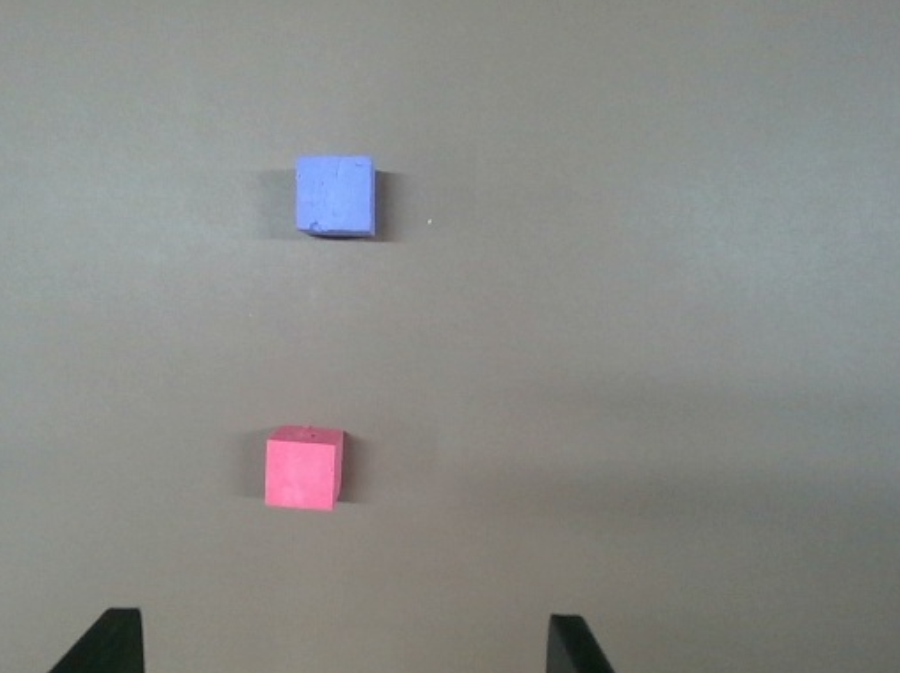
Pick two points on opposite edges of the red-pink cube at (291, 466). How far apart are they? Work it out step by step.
True size ~ 6.5 cm
Edges: (266, 464), (340, 470)
Size in the image = sqrt((340 - 266)**2 + (470 - 464)**2) = 74 px
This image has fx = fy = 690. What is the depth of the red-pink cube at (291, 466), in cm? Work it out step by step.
Depth = focal length * true size / size in the image = 690 * 6.5 / 74 = 60.6 cm
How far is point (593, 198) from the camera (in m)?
0.603
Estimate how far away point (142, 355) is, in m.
0.642
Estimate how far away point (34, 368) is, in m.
0.648
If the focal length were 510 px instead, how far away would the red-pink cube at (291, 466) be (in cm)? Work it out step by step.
Depth = focal length * true size / size in the image = 510 * 6.5 / 74 = 44.8 cm
